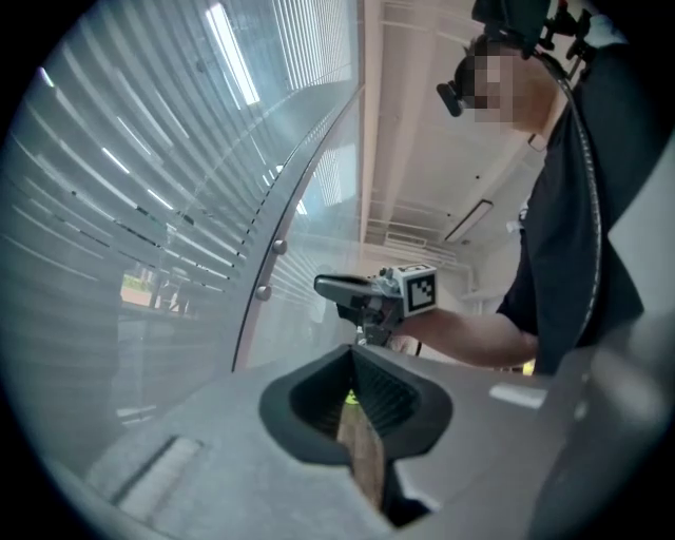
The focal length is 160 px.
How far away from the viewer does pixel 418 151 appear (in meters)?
1.837

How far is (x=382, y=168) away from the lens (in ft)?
7.591

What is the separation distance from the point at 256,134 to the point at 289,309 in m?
0.455

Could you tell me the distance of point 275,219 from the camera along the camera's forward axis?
316 millimetres

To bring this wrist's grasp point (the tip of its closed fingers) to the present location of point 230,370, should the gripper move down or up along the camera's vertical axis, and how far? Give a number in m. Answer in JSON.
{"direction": "down", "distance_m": 0.139}

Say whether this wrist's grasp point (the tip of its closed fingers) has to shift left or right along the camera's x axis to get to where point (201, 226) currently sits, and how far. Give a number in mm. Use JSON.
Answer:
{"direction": "left", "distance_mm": 198}

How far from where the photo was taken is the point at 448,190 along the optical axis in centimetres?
224.8

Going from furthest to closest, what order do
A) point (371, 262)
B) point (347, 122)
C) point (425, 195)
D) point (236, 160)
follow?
point (371, 262)
point (425, 195)
point (347, 122)
point (236, 160)

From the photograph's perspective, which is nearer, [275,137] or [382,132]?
[275,137]

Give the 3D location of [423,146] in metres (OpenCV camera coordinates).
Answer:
(1.146, -1.683, 1.733)

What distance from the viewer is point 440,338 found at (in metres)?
0.236

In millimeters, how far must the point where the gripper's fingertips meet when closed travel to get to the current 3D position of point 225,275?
232

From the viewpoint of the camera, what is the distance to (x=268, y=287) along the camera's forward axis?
11.41 inches

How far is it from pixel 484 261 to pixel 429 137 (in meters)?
3.027

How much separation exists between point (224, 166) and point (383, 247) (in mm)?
3552

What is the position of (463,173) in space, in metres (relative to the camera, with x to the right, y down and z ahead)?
(1.880, -1.441, 1.858)

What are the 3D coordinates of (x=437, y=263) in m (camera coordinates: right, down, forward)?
(2.268, -0.106, 3.400)

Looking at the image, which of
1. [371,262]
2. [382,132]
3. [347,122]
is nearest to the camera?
[347,122]

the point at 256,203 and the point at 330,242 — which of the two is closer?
the point at 256,203

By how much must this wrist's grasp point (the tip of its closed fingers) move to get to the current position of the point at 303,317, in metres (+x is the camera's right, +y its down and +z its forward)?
(-0.155, 0.147, 0.497)

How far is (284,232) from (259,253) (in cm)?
7.4

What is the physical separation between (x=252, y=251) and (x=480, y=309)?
4.348 meters

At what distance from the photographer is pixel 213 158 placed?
16.0cm

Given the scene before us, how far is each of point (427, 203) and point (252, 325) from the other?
328.0cm

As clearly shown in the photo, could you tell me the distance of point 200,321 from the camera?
187mm

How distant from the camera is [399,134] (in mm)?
1704

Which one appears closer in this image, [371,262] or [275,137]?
[275,137]
